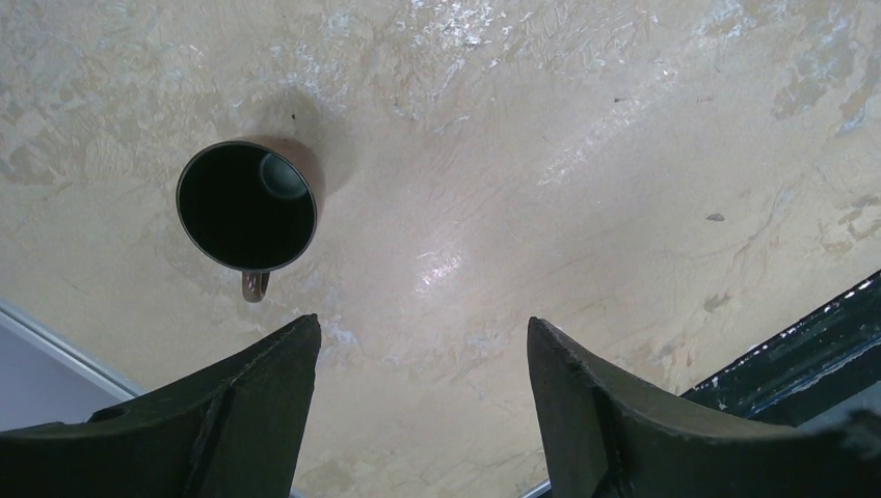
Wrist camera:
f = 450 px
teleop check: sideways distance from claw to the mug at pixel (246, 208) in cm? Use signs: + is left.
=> 11.4
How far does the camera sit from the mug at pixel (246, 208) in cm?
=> 27.0
